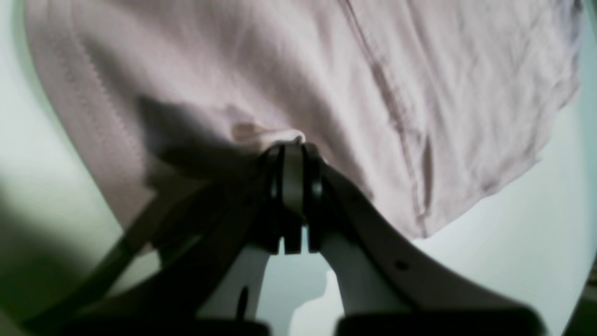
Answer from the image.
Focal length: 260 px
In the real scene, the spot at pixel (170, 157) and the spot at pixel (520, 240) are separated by 35.0 cm, point to point.
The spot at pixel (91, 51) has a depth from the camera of 9.9 cm.
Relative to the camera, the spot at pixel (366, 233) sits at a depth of 6.7 cm.
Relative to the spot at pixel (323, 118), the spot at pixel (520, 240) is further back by 12.9 cm.
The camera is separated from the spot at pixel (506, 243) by 26.5 cm.
